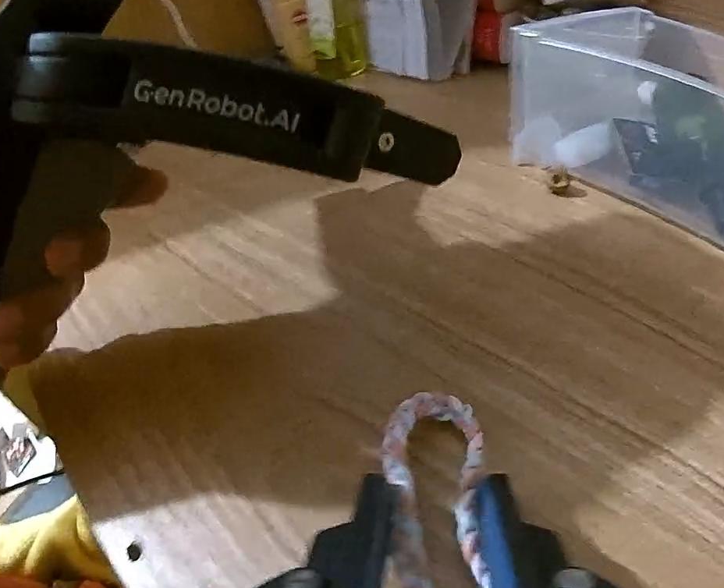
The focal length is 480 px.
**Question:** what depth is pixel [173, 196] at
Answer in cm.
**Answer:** 28.9 centimetres

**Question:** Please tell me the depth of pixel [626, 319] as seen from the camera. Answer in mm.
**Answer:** 158 millimetres

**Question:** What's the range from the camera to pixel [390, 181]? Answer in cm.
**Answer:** 25.1 centimetres

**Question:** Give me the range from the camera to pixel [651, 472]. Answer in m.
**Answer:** 0.113 metres

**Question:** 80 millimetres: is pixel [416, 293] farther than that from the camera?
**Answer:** yes

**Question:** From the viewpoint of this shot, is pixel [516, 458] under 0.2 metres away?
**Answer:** yes

